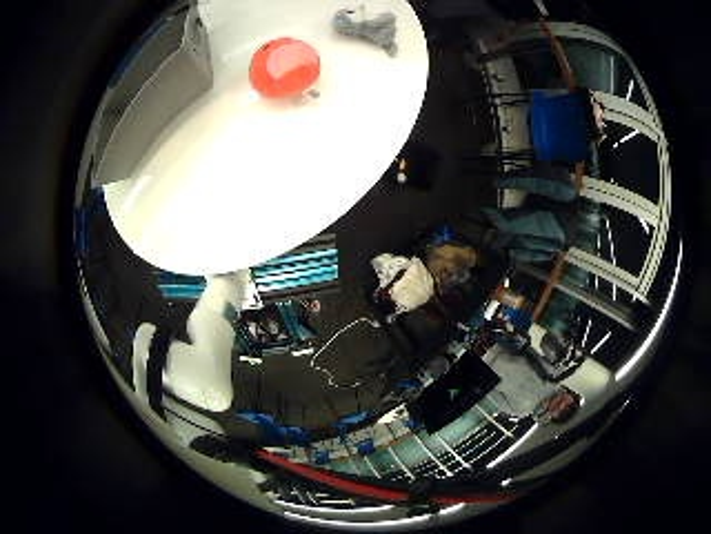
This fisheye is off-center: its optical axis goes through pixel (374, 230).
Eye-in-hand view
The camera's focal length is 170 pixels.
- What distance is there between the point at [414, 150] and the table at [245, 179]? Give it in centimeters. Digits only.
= 108.9
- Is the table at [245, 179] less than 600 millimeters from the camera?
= Yes.
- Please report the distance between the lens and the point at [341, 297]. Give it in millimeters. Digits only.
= 1261
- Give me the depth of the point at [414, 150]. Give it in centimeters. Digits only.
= 109.6
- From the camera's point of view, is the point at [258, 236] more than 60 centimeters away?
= No.
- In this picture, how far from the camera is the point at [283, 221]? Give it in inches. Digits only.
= 11.9
